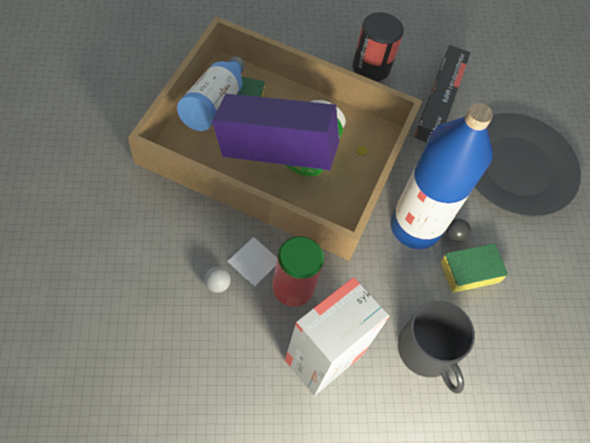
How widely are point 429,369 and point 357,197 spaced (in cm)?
31.5

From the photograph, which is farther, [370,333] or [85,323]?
[85,323]

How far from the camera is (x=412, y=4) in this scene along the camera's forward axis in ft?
4.35

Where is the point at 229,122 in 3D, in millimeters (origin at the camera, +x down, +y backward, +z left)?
(-149, -973, 99)

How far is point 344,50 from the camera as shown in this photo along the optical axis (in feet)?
4.11

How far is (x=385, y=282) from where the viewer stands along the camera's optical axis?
103.4 cm

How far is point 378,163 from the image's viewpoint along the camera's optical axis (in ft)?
3.72

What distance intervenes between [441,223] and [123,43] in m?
0.68

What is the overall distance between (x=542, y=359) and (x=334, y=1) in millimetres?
787

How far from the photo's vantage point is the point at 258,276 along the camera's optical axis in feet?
3.33

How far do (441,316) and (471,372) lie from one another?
94mm

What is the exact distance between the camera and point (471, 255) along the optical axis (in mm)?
1034

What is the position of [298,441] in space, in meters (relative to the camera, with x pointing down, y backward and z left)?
(0.310, -0.909, -0.006)

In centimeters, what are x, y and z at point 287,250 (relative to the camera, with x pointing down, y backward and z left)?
(4.0, -90.9, 1.1)

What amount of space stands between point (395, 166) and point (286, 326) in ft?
1.16

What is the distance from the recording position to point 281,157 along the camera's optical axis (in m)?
1.01

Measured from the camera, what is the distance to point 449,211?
0.95m

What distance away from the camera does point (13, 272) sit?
0.98m

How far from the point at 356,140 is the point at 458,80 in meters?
0.23
